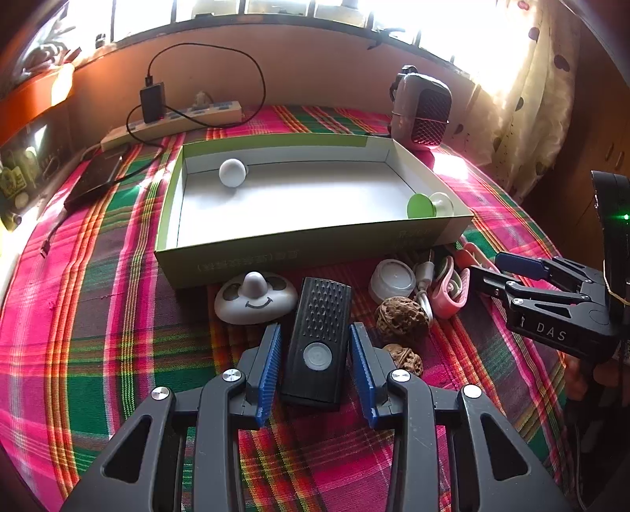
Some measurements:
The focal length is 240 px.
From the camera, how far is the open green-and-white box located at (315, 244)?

14.1 cm

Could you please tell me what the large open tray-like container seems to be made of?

Cardboard or paperboard

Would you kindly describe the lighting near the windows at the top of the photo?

The light coming through the windows is very bright and looks overexposed.

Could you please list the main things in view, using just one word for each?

Box, tablecloth, ball, gripper, cable, charger, curtain, window

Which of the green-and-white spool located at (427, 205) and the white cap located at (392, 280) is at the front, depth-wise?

the white cap

